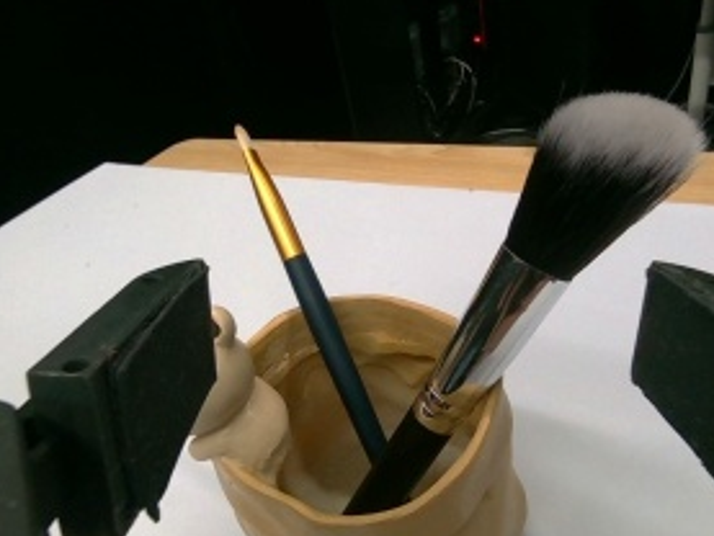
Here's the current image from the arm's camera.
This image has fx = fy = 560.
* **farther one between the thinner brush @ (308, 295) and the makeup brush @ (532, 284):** the thinner brush
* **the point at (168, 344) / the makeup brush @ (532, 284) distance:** 6.8 cm
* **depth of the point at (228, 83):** 143.7 cm
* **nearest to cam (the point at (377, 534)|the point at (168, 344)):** the point at (168, 344)
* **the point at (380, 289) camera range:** 29.6 cm
